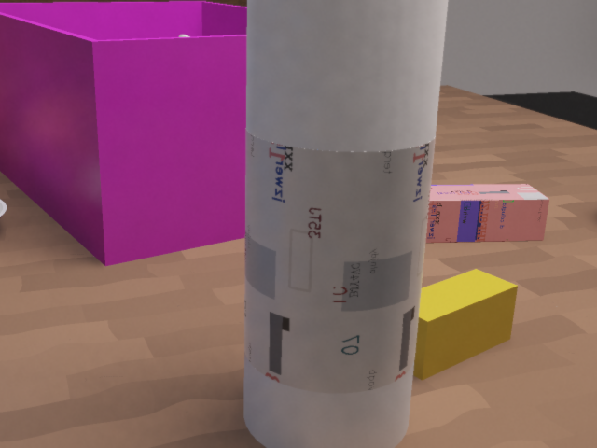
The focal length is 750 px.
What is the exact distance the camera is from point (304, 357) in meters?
0.346

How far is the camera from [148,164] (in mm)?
579

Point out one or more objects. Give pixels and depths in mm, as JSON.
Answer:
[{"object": "block", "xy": [462, 320], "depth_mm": 449}]

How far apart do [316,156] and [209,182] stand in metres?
0.311

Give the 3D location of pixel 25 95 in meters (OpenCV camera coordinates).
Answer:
(-0.249, -0.117, 0.688)

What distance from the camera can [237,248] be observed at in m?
0.627

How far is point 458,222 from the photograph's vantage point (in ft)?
2.131

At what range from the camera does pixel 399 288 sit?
34.4cm

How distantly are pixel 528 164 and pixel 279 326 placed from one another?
25.55 inches

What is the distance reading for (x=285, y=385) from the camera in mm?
356

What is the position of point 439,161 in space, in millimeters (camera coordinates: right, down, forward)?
(172, -77, 921)

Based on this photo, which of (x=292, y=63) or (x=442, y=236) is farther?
(x=442, y=236)

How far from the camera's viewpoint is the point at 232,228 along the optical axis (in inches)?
25.24

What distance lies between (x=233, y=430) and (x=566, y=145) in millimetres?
778

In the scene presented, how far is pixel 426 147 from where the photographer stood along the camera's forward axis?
0.331m

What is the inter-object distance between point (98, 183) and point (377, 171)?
0.308 meters

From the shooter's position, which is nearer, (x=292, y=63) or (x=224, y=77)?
(x=292, y=63)
